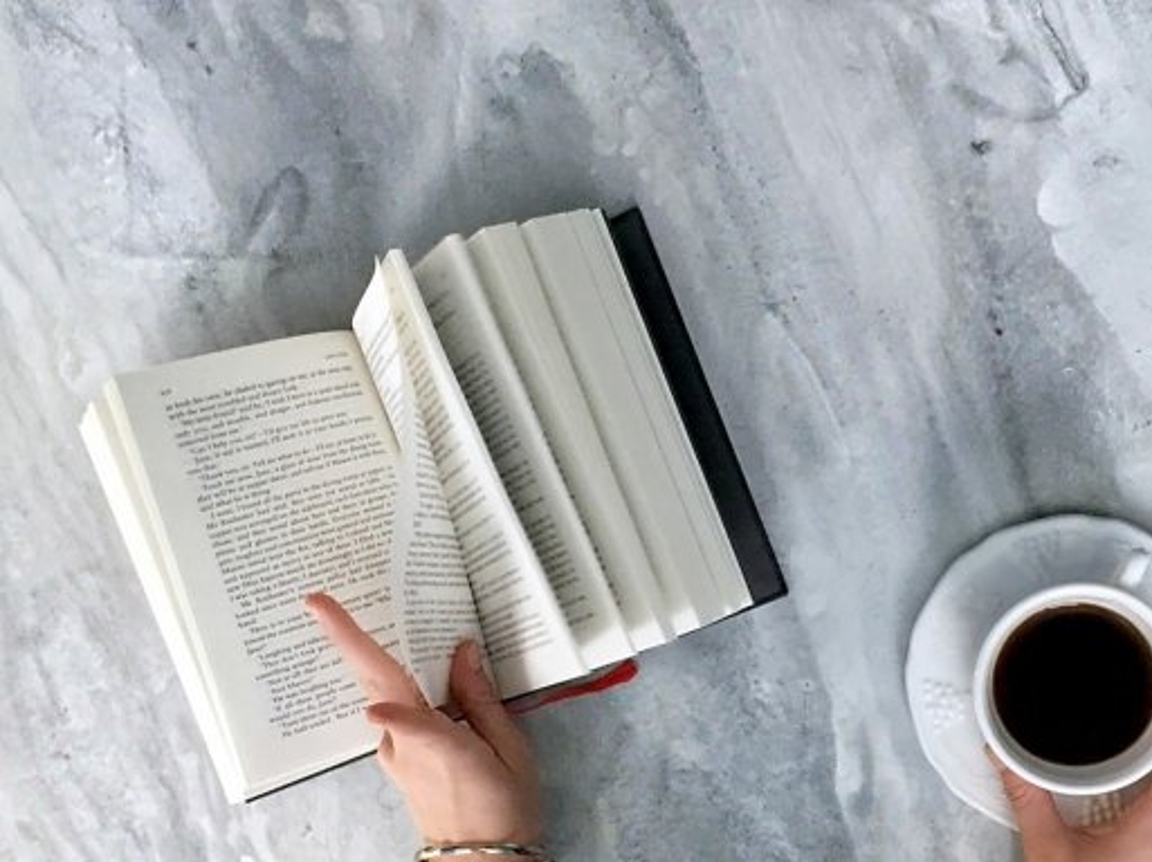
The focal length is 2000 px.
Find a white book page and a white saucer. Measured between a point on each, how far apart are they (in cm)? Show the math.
White book page: pixel (268, 535), depth ≈ 89.4 cm
White saucer: pixel (1007, 587), depth ≈ 93.1 cm
Gap across the image ≈ 33.6 cm
Depth gap = 93.1 − 89.4 = 3.7 cm
Straight-line distance = √(gap across the image² + depth gap²) = √(33.6² + 3.7²) = 33.8 cm
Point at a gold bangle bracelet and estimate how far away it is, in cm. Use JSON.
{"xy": [486, 851], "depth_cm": 93.2}
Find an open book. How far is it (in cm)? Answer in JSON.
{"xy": [432, 488], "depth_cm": 89.7}
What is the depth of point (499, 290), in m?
0.883
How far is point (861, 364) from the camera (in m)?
0.937
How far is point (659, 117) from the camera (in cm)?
93.9
